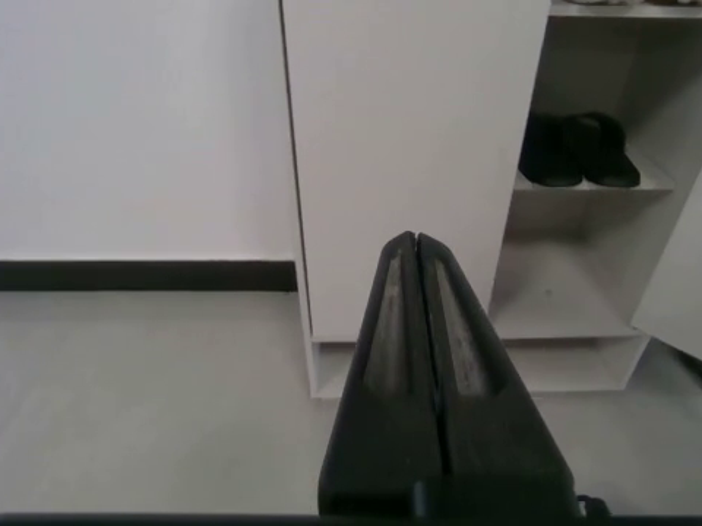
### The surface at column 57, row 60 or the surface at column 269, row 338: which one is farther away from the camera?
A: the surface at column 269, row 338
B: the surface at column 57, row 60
A

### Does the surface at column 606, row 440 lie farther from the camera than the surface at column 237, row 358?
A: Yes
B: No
B

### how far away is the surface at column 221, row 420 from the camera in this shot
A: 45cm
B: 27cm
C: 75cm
C

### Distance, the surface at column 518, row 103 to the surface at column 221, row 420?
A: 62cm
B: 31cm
A

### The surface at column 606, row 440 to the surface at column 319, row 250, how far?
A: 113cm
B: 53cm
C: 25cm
B

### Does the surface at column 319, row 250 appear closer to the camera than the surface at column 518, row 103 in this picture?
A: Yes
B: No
B

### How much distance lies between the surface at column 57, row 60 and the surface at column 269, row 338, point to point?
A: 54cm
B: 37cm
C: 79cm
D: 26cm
A

